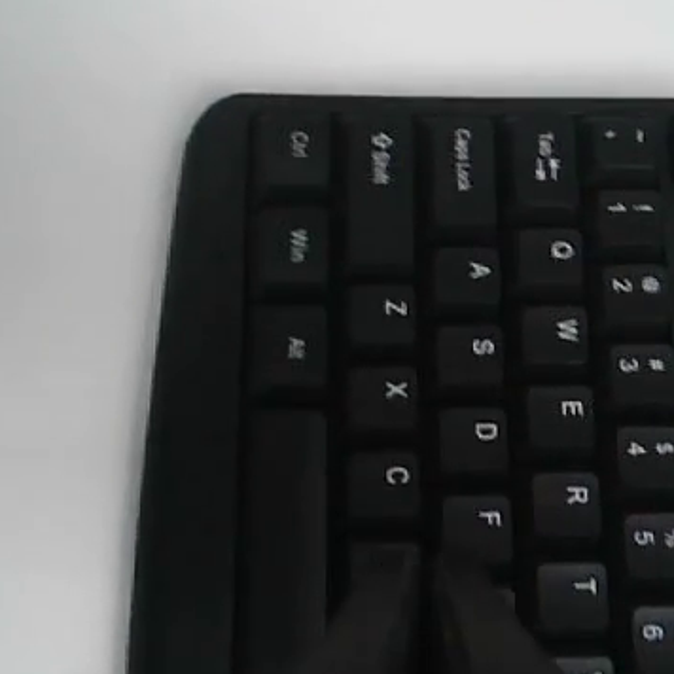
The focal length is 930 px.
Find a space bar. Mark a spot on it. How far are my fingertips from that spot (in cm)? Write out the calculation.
Where the fingertips would meet: at (423, 668), depth ≈ 12.0 cm
Space bar: at (284, 502), depth ≈ 19.1 cm
Forward = object depth - fingertip depth = 19.1 - 12.0 = 7.1 cm
Right of the fingertips ≈ -2.8 cm
Down from the fingertips ≈ -1.4 cm
Total distance = sqrt(forward^2 + right^2 + down^2) = sqrt(7.1^2 + (-2.8)^2 + (-1.4)^2) = 7.8 cm
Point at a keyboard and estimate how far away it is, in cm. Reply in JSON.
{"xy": [491, 330], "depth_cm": 20.3}
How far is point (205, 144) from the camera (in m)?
0.215
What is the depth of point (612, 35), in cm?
24.9
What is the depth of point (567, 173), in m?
0.214
